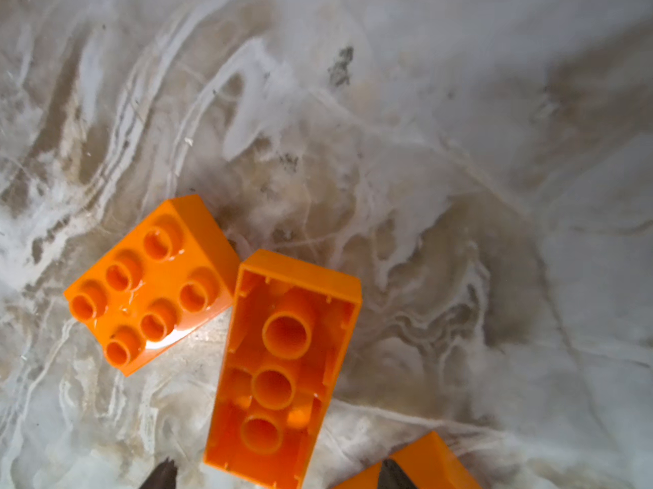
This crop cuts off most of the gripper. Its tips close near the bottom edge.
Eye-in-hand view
how much left or right till im lined up with the orange lego at column 296, row 300
0.006m right

In the camera on the hand, the orange lego at column 296, row 300 is how much up or down from the gripper center line?
0.044m up

How far from the camera would you say the orange lego at column 296, row 300 is?
about 0.089m

